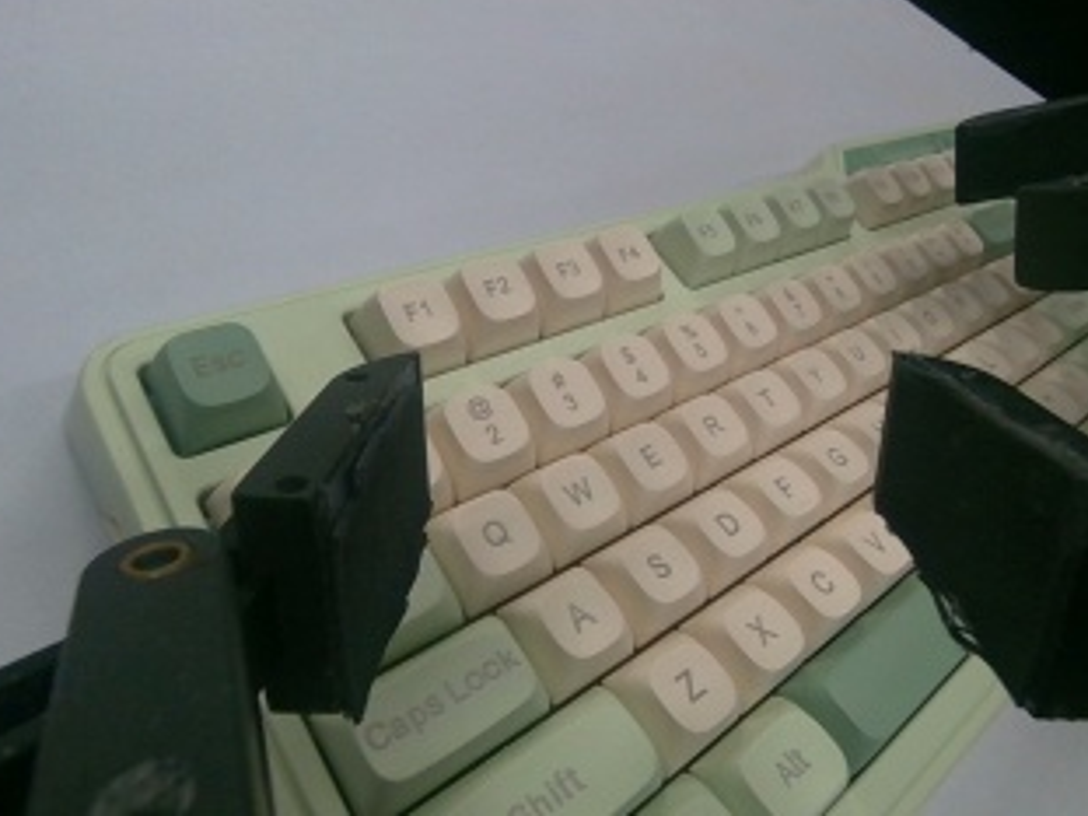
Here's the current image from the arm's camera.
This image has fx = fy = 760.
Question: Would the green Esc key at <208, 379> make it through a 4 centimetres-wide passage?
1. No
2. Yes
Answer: 2. Yes

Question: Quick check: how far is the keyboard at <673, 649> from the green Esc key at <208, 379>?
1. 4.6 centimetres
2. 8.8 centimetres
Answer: 2. 8.8 centimetres

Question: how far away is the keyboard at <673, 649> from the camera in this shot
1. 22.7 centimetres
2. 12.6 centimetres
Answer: 2. 12.6 centimetres

